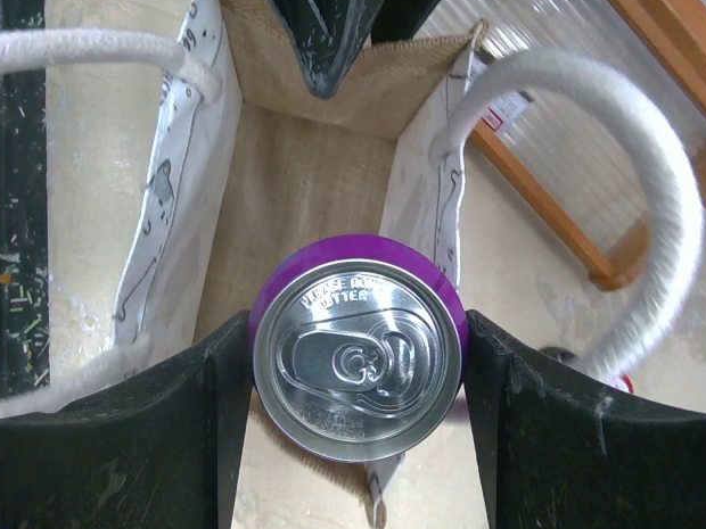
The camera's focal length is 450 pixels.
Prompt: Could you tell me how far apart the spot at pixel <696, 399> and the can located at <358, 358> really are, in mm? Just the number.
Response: 402

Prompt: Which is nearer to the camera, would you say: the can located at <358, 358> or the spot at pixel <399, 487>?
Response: can located at <358, 358>

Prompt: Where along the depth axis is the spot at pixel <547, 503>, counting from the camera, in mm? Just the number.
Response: 76

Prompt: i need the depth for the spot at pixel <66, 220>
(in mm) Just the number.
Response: 314

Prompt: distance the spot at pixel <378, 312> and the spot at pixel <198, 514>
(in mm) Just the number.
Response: 61

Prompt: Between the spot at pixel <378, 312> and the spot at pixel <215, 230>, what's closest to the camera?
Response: spot at pixel <378, 312>

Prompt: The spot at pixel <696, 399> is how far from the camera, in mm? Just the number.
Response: 374

